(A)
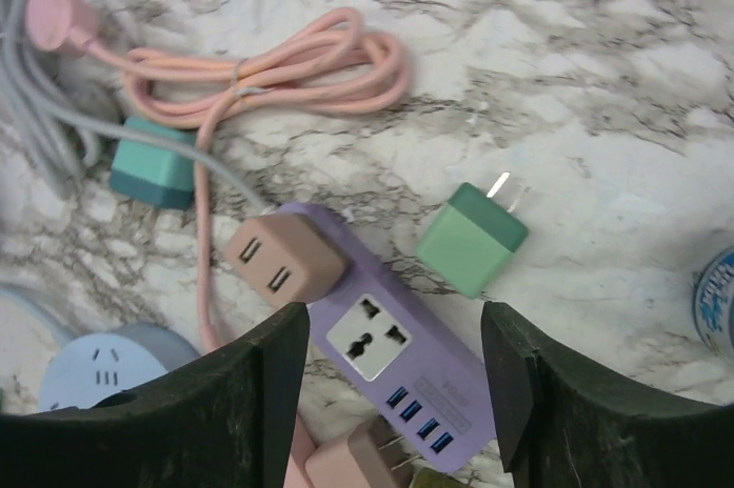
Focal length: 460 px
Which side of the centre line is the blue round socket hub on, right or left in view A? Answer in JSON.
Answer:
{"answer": "left"}
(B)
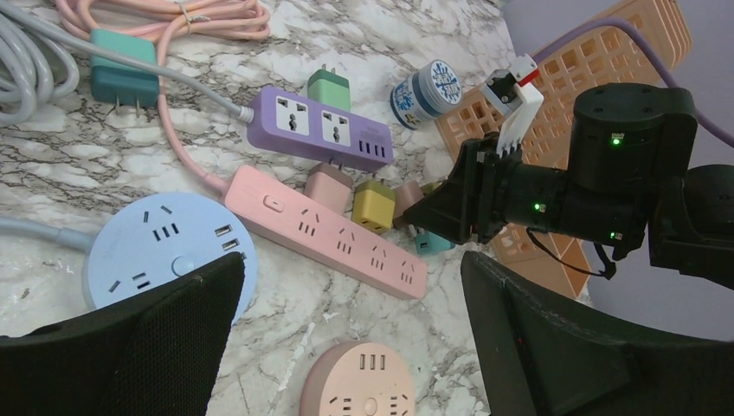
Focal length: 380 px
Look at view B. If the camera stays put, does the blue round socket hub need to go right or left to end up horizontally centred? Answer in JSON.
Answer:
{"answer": "right"}
